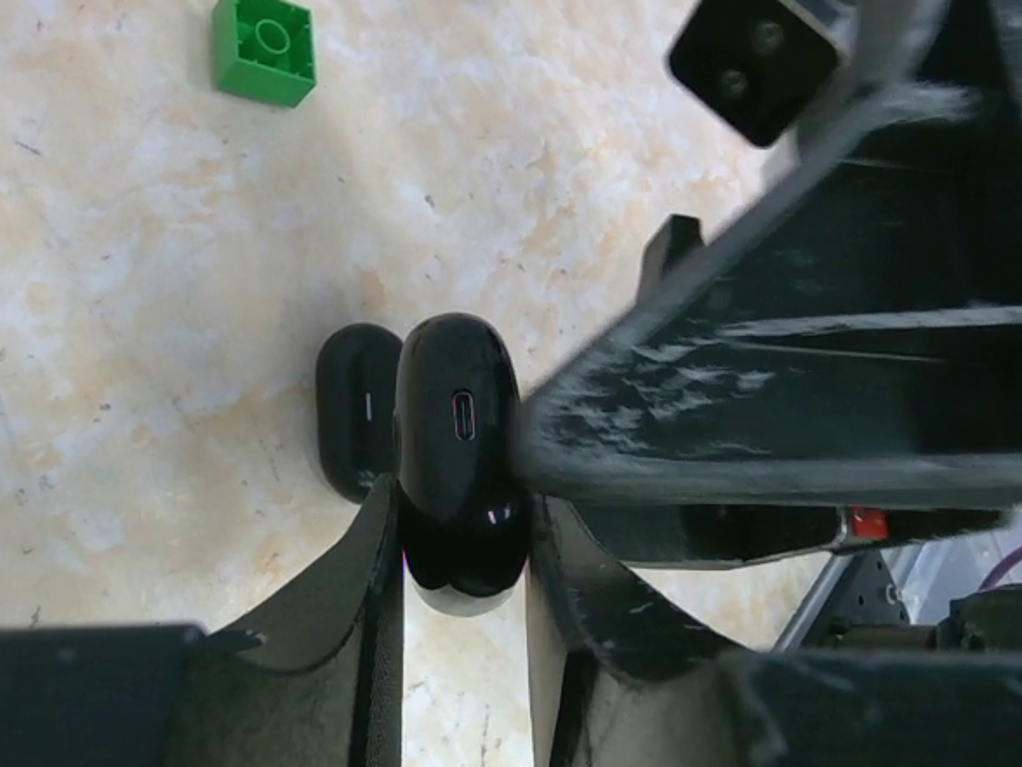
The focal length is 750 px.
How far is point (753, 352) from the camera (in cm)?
11.1
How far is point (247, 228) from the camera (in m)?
0.276
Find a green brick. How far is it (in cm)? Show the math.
Pixel: (263, 26)
Opposite edges: (214, 34), (314, 59)
Size in the image = sqrt((314 - 214)^2 + (59 - 34)^2) = 103 px
True size: about 3.6 cm
Distance = focal length * true size / size in the image = 750 * 3.6 / 103 = 26.2 cm
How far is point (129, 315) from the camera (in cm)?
24.3
